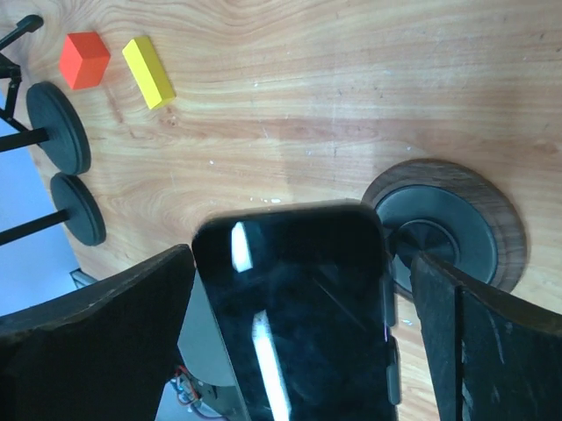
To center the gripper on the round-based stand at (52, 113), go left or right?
left
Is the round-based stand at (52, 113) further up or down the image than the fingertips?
up
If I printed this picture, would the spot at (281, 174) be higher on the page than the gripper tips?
yes
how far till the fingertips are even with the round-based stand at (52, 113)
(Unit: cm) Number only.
26.7
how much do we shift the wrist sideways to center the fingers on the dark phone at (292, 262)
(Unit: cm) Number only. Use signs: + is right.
-0.2
